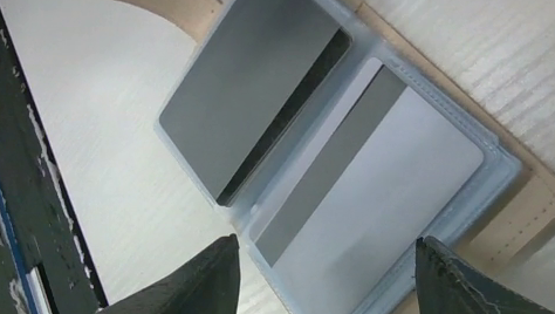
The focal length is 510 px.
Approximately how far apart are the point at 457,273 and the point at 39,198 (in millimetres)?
287

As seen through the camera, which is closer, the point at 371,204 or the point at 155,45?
the point at 371,204

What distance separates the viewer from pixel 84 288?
28.7cm

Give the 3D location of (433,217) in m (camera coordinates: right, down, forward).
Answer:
(0.048, 0.019, 0.151)

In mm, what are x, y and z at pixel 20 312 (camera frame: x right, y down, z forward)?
(-158, 97, 325)

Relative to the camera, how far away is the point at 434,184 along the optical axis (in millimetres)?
152

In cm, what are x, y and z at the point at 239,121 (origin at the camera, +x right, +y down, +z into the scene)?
(-1.5, -1.4, 20.5)

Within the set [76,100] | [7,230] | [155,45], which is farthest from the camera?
[7,230]

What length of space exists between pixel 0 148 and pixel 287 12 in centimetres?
25.6

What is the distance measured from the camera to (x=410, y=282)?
15.5 cm

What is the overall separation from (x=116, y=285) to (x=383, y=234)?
0.17 meters

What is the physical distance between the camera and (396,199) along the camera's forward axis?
0.526 feet

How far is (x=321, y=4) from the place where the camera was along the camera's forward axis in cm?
18.5

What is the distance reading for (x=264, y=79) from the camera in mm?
199

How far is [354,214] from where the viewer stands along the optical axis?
0.17 meters

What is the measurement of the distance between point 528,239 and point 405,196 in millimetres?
39

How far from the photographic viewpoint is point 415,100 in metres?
0.16

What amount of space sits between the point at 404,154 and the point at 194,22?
4.98 inches

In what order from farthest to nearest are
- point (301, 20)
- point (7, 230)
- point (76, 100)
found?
point (7, 230)
point (76, 100)
point (301, 20)

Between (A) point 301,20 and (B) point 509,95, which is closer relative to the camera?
(B) point 509,95

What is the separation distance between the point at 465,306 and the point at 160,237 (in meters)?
0.19

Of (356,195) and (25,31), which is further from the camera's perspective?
(25,31)

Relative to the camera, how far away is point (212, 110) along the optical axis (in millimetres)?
214
